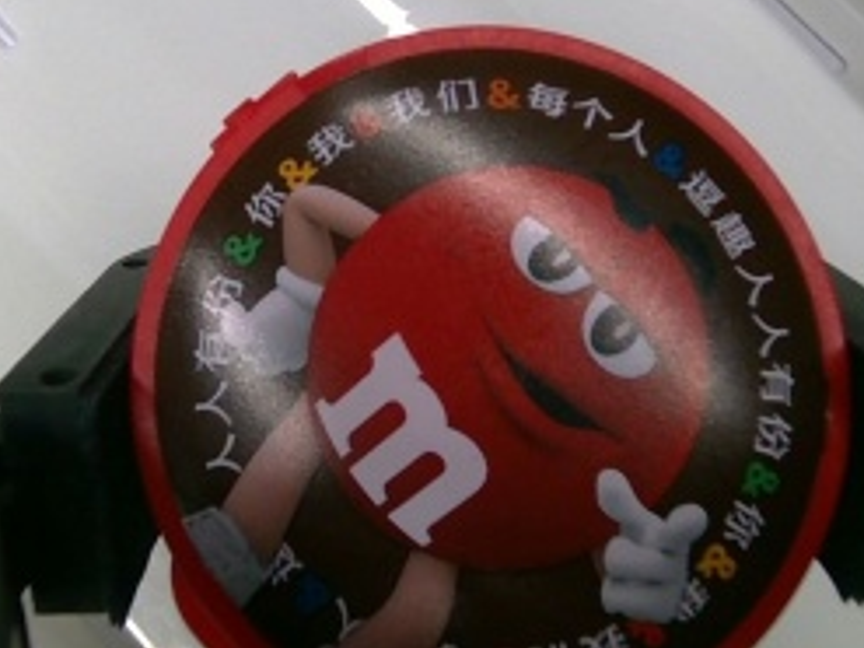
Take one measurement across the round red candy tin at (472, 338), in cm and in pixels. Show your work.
Actual size ~ 5.5 cm
Opposite edges: (138, 338), (841, 338)
Size in the image = 841 - 138 = 703 px
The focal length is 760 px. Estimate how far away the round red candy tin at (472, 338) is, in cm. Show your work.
Distance from the camera = focal length * actual size / size in the image = 760 * 5.5 / 703 = 5.9 cm
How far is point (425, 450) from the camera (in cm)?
5.7
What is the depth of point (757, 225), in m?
0.060
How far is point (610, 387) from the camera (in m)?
0.058
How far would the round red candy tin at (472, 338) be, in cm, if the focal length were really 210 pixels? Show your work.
Distance from the camera = focal length * actual size / size in the image = 210 * 5.5 / 703 = 1.6 cm
